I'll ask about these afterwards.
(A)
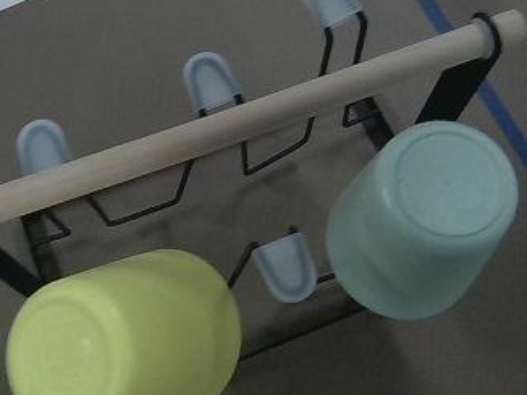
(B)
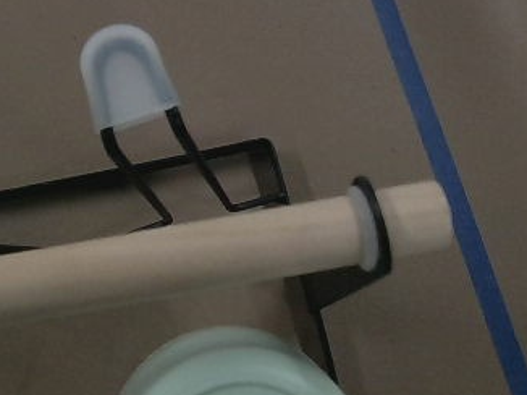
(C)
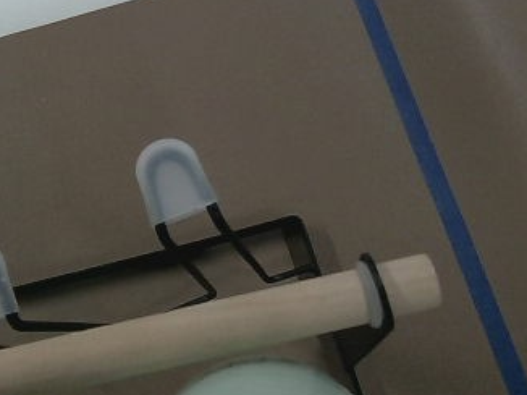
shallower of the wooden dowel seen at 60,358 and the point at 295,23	the wooden dowel seen at 60,358
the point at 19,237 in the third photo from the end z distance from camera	45 centimetres
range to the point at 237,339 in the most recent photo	19 centimetres
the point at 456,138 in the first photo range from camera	28 centimetres
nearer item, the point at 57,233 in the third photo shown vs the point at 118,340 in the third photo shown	the point at 118,340 in the third photo shown
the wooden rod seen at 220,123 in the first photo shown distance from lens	28 centimetres
